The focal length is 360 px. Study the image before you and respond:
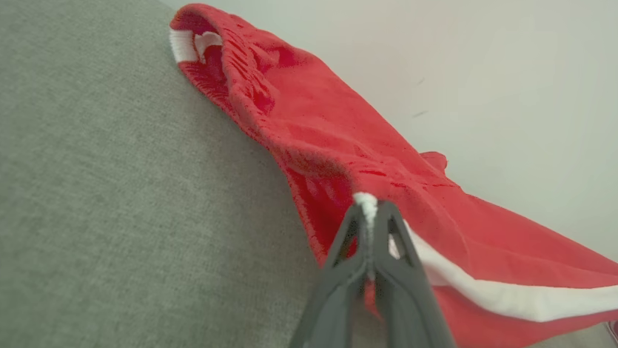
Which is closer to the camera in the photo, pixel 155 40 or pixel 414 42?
pixel 155 40

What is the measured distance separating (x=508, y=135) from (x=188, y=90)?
0.48m

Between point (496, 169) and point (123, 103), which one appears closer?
point (123, 103)

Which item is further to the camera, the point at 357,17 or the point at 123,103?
the point at 357,17

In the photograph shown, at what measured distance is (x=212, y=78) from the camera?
22.4cm

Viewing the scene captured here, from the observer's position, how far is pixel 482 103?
0.49 meters

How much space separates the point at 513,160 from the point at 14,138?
59.0 centimetres

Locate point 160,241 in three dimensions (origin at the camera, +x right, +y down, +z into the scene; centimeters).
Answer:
(-5.4, 2.5, 13.9)

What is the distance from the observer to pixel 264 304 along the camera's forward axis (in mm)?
145

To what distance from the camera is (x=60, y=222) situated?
0.408ft

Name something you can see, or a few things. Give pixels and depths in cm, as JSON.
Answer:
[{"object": "pale wall", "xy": [556, 33], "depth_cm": 42.6}]

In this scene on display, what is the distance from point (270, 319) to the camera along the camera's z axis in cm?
14.1

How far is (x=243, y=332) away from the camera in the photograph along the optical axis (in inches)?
5.19

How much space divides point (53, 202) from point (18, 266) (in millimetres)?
25

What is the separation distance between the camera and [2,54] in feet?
0.52

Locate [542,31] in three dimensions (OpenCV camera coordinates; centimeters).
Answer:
(29.5, -18.4, 42.6)

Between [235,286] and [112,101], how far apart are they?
3.97 inches

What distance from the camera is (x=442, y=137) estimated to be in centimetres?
52.2
